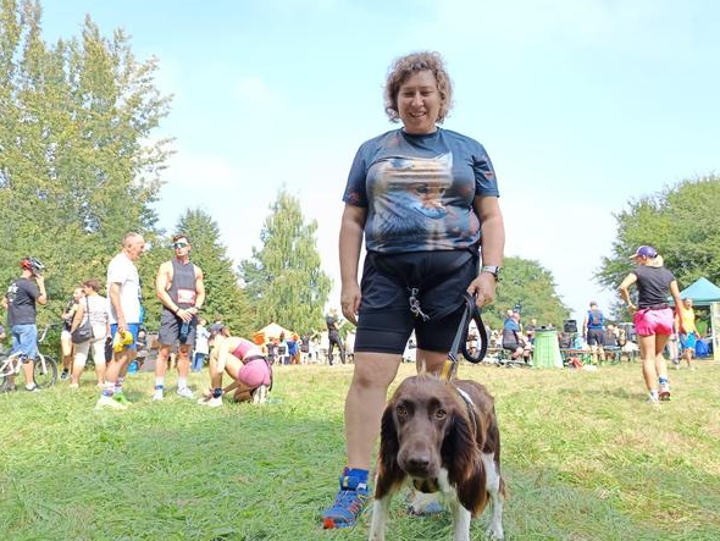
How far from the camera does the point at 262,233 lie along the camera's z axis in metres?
53.8

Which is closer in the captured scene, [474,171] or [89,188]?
[474,171]

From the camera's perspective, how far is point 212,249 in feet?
161

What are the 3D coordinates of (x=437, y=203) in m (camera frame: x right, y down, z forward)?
(0.39, -0.34, 3.16)

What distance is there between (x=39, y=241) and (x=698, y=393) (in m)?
25.1

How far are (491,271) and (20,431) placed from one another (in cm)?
509

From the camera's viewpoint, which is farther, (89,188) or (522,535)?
(89,188)

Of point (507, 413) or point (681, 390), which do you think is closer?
point (507, 413)

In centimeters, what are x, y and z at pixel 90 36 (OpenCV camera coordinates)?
(-1390, -1210, 3250)

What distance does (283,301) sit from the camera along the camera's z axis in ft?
169

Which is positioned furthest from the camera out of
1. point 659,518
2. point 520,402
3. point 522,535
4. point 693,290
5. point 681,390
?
point 693,290

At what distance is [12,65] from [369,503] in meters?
33.9

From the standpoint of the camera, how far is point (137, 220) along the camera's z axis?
103 feet

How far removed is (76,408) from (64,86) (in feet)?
93.5

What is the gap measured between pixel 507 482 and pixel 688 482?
1463 millimetres

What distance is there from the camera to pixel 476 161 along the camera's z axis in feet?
10.9

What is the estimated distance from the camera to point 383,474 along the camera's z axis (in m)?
2.42

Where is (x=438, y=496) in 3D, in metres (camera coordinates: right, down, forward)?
(0.31, 0.89, 2.46)

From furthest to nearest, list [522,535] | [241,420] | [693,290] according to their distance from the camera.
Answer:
[693,290] > [241,420] > [522,535]

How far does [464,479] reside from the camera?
2305 millimetres

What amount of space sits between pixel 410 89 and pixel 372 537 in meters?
2.16

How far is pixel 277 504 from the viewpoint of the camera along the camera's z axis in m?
3.33

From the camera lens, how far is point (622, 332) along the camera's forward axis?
1110 inches
